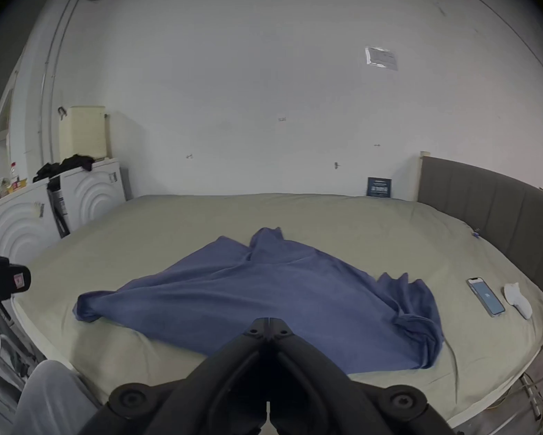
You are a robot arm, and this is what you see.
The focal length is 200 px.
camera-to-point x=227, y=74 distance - 104.7 cm
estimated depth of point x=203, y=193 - 133.1 cm
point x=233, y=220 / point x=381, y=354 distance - 65.8 cm
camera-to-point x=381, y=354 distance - 21.1 cm
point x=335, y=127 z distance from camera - 110.1 cm
